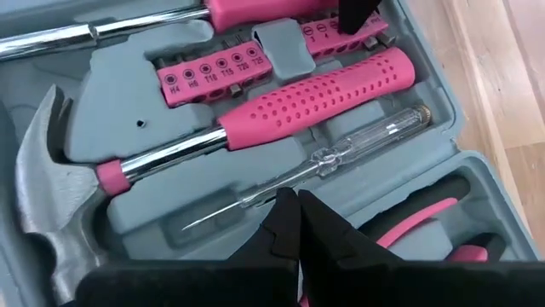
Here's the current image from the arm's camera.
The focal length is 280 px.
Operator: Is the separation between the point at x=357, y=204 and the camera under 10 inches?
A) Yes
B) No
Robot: A) Yes
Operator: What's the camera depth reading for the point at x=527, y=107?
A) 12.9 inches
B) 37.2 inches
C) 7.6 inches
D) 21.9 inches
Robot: C) 7.6 inches
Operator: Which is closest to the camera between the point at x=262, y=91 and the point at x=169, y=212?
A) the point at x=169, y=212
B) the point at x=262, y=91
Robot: A) the point at x=169, y=212
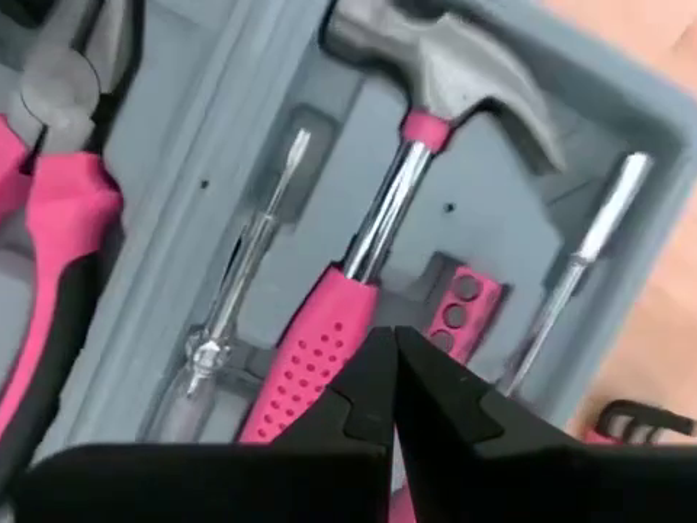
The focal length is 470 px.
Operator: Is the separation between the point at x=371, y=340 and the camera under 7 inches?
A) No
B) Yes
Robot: B) Yes
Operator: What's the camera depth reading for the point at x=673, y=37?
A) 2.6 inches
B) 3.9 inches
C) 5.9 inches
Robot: C) 5.9 inches
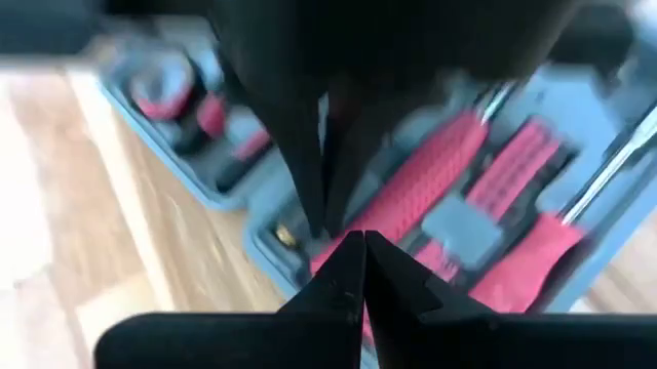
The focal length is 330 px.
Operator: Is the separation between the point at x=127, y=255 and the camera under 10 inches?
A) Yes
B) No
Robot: A) Yes
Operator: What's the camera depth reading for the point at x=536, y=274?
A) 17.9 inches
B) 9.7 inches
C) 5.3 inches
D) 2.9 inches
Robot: C) 5.3 inches
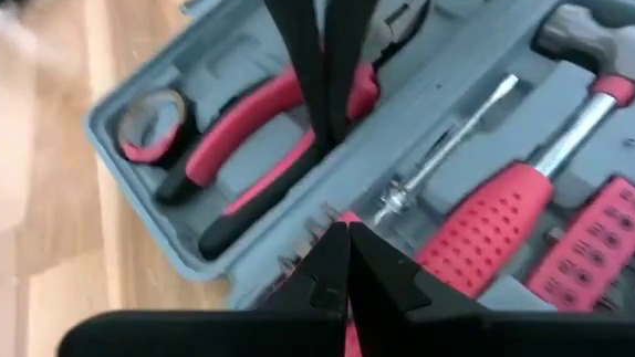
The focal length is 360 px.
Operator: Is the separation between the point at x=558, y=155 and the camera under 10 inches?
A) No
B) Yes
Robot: B) Yes
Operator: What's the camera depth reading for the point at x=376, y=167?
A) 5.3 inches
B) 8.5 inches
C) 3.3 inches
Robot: A) 5.3 inches
